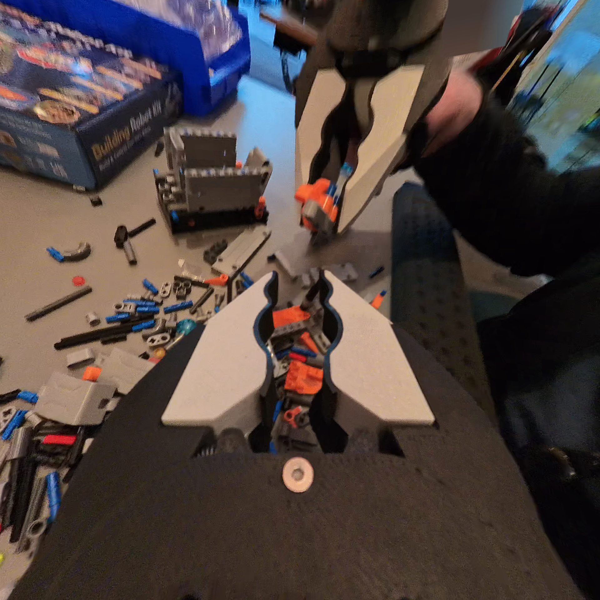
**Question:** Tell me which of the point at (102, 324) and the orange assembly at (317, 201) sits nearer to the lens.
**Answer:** The orange assembly at (317, 201) is nearer the lens.

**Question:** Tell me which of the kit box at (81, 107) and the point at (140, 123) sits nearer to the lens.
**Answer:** The kit box at (81, 107) is nearer the lens.

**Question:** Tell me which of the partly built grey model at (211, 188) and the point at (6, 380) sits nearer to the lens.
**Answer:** The point at (6, 380) is nearer the lens.

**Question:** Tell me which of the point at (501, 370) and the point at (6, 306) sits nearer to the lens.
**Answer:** The point at (6, 306) is nearer the lens.

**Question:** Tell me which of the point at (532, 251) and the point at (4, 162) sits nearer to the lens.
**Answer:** The point at (4, 162) is nearer the lens.

